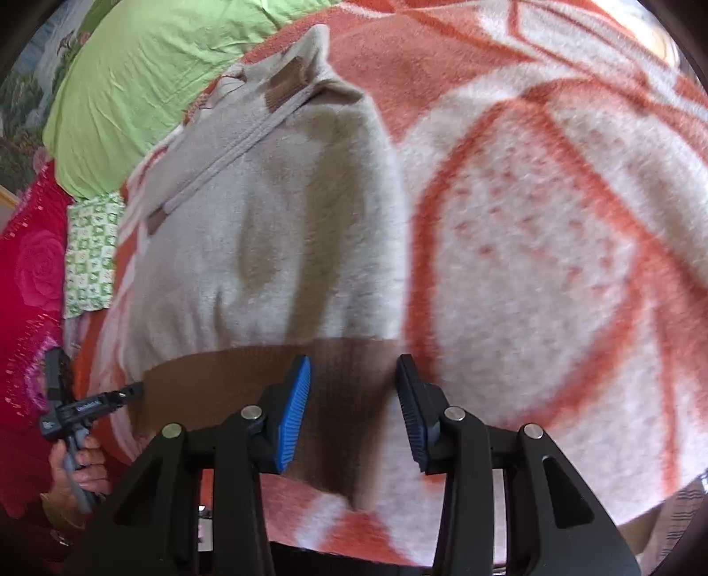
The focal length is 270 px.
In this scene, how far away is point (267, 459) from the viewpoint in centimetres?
6.2

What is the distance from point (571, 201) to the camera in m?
0.09

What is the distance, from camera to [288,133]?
9.46 inches

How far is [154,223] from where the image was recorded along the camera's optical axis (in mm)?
335

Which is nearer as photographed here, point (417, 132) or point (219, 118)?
point (417, 132)

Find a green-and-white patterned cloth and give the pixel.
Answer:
(91,252)

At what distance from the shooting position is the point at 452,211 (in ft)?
0.41

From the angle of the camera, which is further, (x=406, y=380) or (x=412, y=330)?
(x=412, y=330)

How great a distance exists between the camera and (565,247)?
0.09m

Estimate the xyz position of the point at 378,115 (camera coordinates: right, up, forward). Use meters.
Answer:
(0.020, 0.135, 0.174)

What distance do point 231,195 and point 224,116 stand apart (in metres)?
0.17

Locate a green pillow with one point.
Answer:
(146, 75)

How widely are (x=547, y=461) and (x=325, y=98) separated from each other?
305 mm

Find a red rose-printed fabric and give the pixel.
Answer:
(31, 274)

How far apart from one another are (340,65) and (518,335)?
0.33 m

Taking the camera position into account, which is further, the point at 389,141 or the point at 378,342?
the point at 389,141

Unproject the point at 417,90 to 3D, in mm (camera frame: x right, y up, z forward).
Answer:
(53, 162, 169)

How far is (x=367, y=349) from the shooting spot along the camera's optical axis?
0.12 meters

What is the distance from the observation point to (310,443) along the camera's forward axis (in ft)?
0.39

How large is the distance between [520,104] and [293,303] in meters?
0.20
